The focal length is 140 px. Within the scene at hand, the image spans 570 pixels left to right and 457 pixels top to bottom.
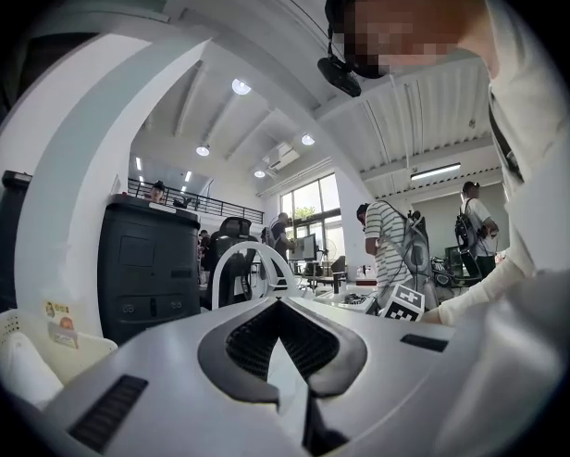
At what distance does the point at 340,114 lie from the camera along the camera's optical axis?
1.578 meters

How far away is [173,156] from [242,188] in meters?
3.836

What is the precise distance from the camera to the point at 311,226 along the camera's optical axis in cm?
635.1

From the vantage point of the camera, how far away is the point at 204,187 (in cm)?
602.4

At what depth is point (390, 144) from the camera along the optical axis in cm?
200.6

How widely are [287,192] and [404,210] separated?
18.465 ft

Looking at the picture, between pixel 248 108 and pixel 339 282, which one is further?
pixel 248 108

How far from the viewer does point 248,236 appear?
4.125 ft

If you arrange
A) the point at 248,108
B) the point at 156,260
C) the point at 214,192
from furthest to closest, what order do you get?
1. the point at 214,192
2. the point at 248,108
3. the point at 156,260

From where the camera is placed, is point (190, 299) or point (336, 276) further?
point (336, 276)

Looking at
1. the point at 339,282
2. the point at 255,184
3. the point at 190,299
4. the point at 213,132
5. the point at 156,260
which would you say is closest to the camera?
the point at 156,260

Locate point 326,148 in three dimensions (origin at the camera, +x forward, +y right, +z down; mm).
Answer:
(1945, 641, -1230)

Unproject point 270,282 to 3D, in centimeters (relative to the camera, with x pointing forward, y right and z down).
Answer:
(112.0, -11.9, 45.0)

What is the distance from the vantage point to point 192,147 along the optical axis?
17.544ft

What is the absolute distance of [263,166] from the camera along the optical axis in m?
6.678

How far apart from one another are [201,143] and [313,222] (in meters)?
6.655

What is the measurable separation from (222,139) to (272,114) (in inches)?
107.41

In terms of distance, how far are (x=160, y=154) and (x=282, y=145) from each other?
5.430m

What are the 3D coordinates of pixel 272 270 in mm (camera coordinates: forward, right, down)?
(1377, -126, 423)

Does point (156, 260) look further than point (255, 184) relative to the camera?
No

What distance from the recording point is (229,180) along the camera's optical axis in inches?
268.34

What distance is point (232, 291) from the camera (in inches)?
42.86

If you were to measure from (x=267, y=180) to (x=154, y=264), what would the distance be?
7.804 metres
